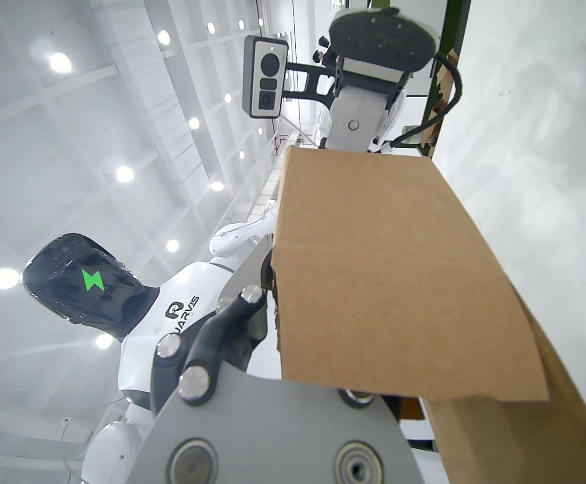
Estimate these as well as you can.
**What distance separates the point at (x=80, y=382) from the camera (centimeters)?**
290.2cm

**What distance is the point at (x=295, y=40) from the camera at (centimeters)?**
532.3cm

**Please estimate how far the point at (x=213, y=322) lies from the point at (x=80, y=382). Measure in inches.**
186.9in

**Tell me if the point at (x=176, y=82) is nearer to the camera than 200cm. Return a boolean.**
false

